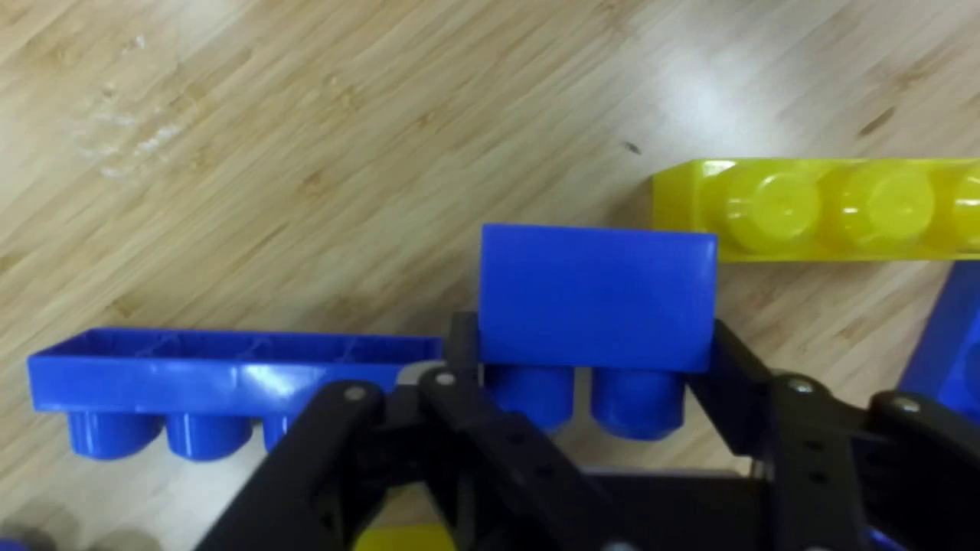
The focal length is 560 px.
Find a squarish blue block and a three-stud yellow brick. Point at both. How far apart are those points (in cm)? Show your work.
Squarish blue block: pixel (597, 295), depth ≈ 15.0 cm
Three-stud yellow brick: pixel (791, 209), depth ≈ 15.2 cm
Offset in the image plane ≈ 5.8 cm
Depth offset = 15.2 - 15.0 = 0.2 cm
Total distance = sqrt(offset in the image plane^2 + depth offset^2) = sqrt(5.8^2 + 0.2^2) = 5.8 cm
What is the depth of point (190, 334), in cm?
19.2
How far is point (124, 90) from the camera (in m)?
0.193
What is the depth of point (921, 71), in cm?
20.8
